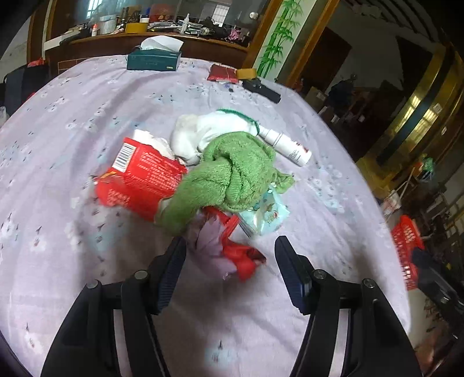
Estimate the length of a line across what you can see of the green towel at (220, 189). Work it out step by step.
Real size ≈ 5.6 cm
Endpoints: (203, 151), (231, 211)
Apparent size = √((231 − 203)² + (211 − 151)²) = 66 px
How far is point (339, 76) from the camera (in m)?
3.306
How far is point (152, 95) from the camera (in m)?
0.274
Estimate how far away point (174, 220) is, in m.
0.134
